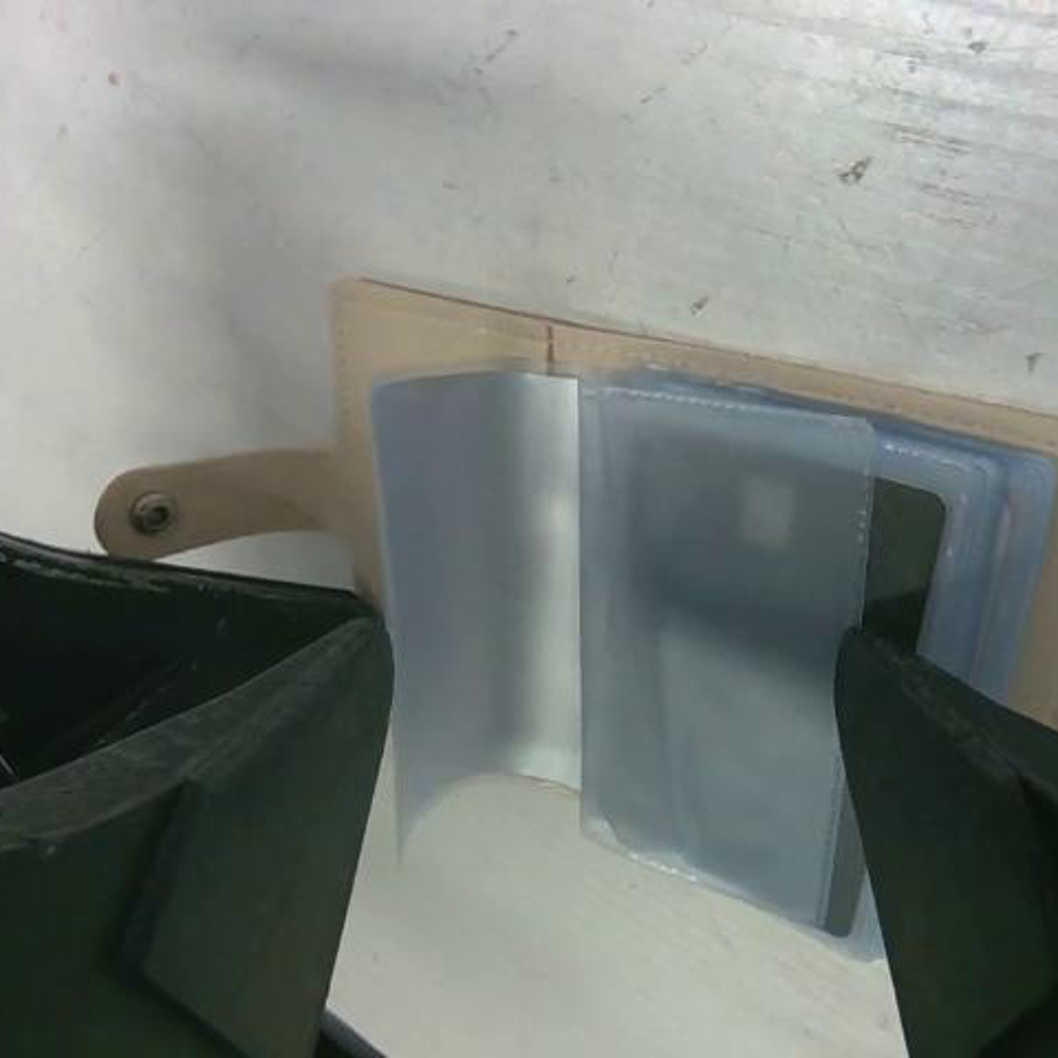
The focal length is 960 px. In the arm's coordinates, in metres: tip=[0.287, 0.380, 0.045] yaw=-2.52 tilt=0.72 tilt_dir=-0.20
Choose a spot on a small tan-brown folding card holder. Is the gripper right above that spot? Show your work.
Small tan-brown folding card holder: pixel (406, 331)
Going straight down, the gripper lands at: (675, 594)
Gap right in the picture ≈ -0.072 m
Gap up in the picture ≈ 0.037 m
Picture right, in the arm's axes = (cos(yaw), sin(yaw)) = (cos(-2.52), sin(-2.52)) = (-0.813, -0.582)
Picture up, in the arm's axes = (-sin(yaw), cos(yaw)) = (0.582, -0.813)
Move = gap right × picture right + gap up × picture up = -0.072 × (-0.813, -0.582) + 0.037 × (0.582, -0.813) = (0.080, 0.012) m
Goal = tip + move = (0.287, 0.380) + (0.080, 0.012) = (0.367, 0.392) m
Length of the move = √(0.080² + 0.012²) = 0.081 m
Lined up (within 0.02 m)? 0.081 ≥ 0.02, so no
